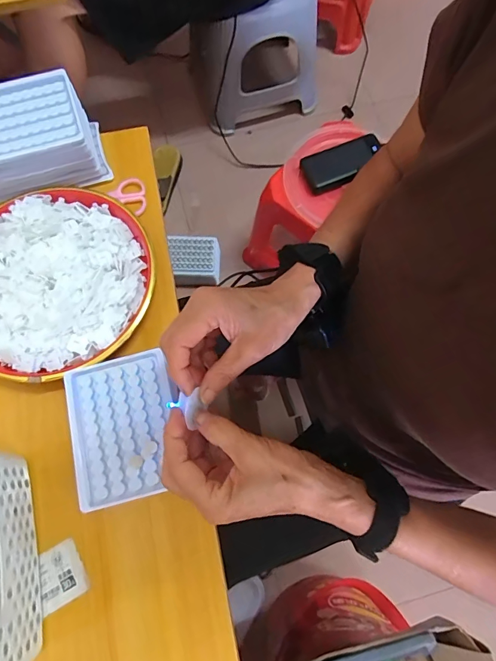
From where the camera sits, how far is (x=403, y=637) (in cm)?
42.1

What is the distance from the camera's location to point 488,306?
0.206 meters

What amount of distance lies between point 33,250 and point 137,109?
941 mm

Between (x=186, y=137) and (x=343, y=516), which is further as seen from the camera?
(x=186, y=137)

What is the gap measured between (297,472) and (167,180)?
947 mm

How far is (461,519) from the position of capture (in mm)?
305

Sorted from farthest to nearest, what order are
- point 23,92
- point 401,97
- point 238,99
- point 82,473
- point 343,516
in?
point 401,97
point 238,99
point 23,92
point 82,473
point 343,516

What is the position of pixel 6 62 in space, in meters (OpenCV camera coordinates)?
(-0.578, -0.643, 0.964)

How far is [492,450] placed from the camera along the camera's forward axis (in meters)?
0.224

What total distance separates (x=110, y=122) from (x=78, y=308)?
37.69 inches

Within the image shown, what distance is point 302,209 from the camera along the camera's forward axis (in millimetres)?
731

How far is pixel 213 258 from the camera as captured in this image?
0.926 metres

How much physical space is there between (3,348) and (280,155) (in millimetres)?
963

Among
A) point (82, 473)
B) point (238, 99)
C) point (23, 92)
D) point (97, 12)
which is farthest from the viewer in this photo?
point (238, 99)

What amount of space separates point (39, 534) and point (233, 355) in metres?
0.262

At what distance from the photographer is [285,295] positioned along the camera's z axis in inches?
12.38

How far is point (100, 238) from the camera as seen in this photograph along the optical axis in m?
0.452

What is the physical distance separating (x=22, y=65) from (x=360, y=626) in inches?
53.64

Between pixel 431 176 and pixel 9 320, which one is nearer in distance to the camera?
pixel 431 176

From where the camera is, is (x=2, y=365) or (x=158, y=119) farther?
(x=158, y=119)

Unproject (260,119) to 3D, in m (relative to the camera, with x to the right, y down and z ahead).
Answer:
(0.035, -0.585, 1.115)

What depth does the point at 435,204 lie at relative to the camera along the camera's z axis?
231 millimetres

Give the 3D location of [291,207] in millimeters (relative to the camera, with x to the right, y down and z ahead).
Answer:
(79, -226, 739)
